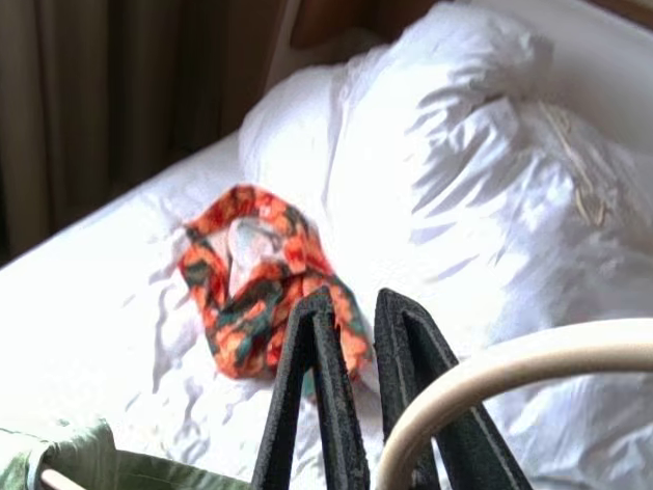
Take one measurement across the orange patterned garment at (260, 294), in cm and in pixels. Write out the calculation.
Real span ≈ 22.6 cm
Edge pixels: (202, 317), (331, 267)
Apparent span = √((331 − 202)² + (317 − 267)²) = 138 px
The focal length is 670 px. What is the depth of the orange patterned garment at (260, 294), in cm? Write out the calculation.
Depth = focal length × real span / apparent span = 670 × 22.6 / 138 = 109.7 cm
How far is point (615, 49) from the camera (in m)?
1.21
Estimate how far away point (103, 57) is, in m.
1.83
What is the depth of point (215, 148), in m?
1.41
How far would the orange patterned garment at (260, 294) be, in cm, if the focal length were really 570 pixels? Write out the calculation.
Depth = focal length × real span / apparent span = 570 × 22.6 / 138 = 93.3 cm
